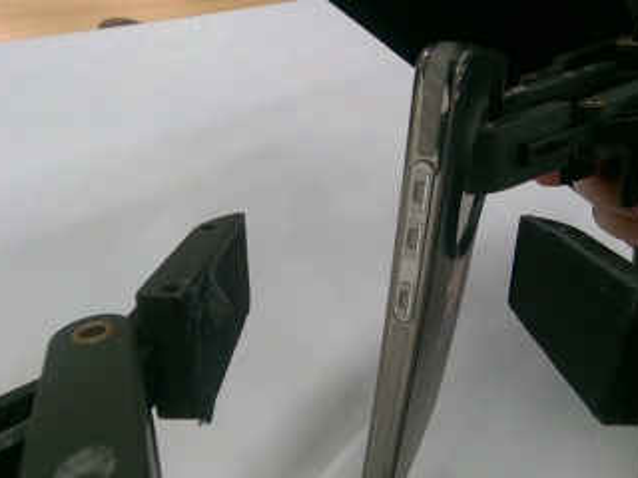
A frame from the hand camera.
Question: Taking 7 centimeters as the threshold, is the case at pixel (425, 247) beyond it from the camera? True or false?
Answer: True

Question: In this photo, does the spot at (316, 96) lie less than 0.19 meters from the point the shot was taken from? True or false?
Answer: False

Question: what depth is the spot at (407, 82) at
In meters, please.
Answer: About 0.463 meters from the camera.

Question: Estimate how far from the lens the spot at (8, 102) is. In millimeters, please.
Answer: It's about 278 millimeters away.

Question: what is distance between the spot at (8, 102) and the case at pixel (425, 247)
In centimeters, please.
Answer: They're about 29.4 centimeters apart.

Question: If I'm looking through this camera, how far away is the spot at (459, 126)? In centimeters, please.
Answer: 9.8 centimeters or so.

